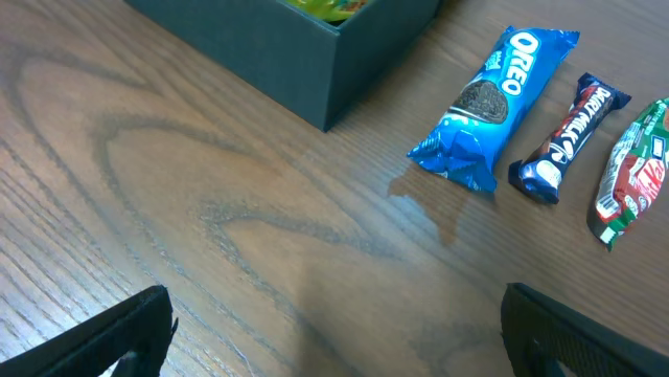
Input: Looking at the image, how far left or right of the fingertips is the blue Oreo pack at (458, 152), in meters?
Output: right: 0.076 meters
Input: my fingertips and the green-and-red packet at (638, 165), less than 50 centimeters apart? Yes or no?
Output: yes
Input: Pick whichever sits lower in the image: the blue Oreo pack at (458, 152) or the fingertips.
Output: the fingertips
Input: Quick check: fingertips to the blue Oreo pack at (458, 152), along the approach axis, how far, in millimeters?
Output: 124 millimeters
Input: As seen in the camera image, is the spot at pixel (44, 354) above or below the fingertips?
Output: below
